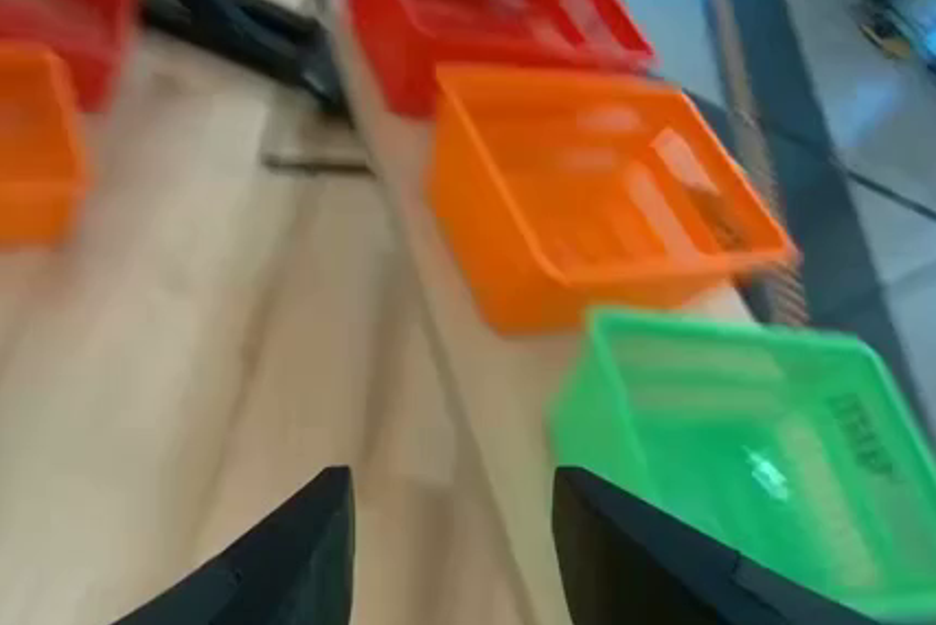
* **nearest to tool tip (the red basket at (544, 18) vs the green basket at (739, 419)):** The green basket
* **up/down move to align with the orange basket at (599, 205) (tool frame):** 4 millimeters up
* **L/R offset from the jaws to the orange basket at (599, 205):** 99 millimeters to the right
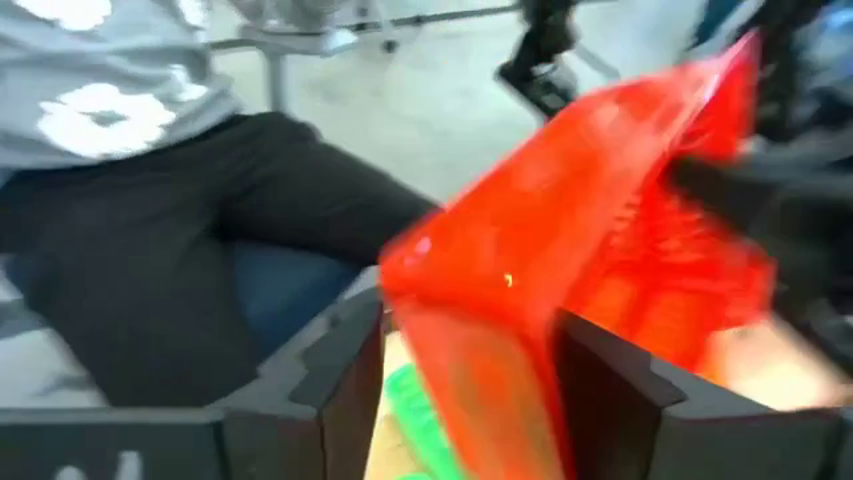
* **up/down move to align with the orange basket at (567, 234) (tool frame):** 22 millimeters up
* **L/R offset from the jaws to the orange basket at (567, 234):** 22 millimeters to the right
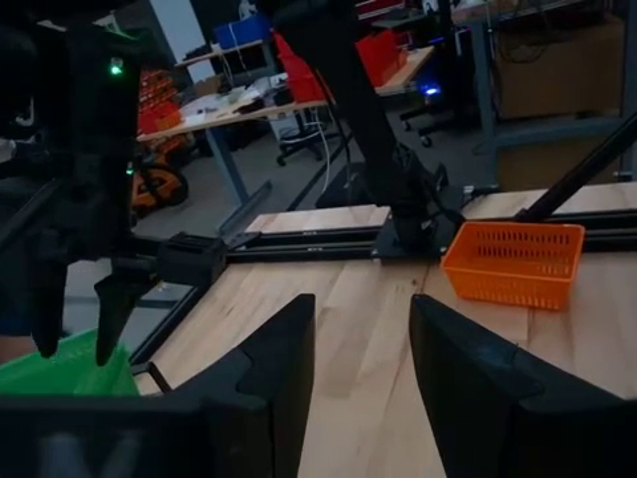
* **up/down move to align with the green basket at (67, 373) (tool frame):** 158 millimeters down
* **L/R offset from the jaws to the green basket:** 221 millimeters to the left
